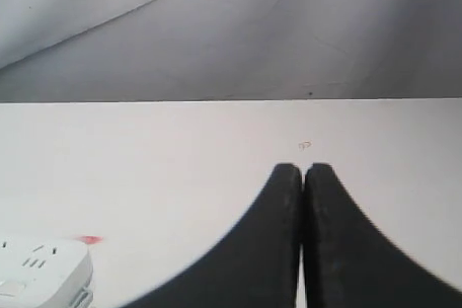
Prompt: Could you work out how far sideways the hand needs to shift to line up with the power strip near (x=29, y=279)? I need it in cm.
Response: I'd say 18.6 cm left.

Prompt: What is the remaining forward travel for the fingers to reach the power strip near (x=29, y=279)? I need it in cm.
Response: 18.6 cm more.

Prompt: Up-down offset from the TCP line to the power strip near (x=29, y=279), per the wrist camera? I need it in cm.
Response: Roughly 17.7 cm down.

